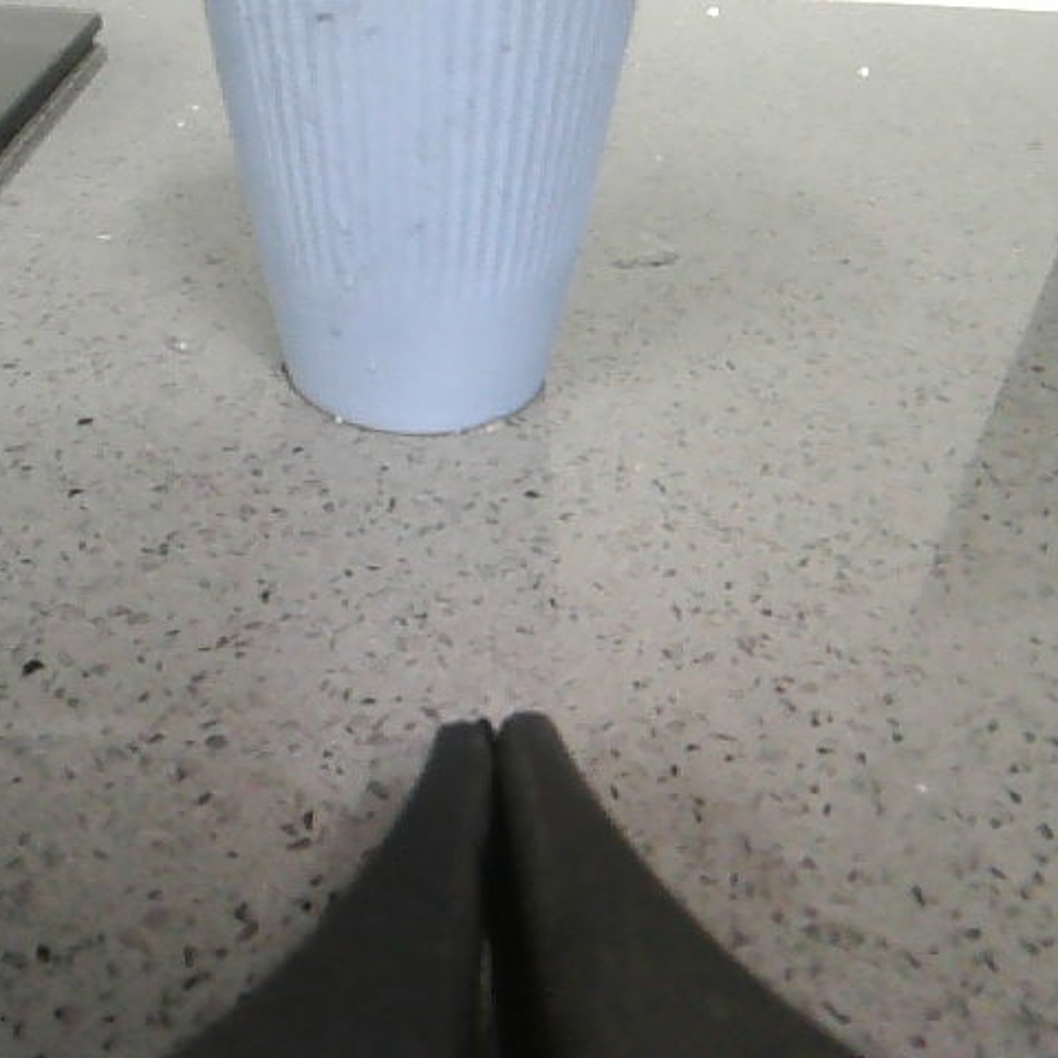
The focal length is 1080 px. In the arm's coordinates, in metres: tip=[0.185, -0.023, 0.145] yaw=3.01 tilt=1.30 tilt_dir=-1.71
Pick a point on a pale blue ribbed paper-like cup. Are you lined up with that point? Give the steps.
Pale blue ribbed paper-like cup: pixel (417, 137)
Going straight down, the gripper lands at: (510, 939)
Error right in the picture ≈ -0.014 m
Error up in the picture ≈ 0.095 m
Picture right, in the arm's axes = (cos(yaw), sin(yaw)) = (cos(3.01), sin(3.01)) = (-0.991, 0.131)
Picture up, in the arm's axes = (-sin(yaw), cos(yaw)) = (-0.131, -0.991)
Move = error right · picture right + error up · picture up = -0.014 · (-0.991, 0.131) + 0.095 · (-0.131, -0.991) = (0.001, -0.096) m
Goal = tip + move = (0.185, -0.023) + (0.001, -0.096) = (0.186, -0.119) m
Length of the move = √(0.001² + (-0.096)²) = 0.096 m
Lined up (within 0.02 m)? 0.096 ≥ 0.02, so no
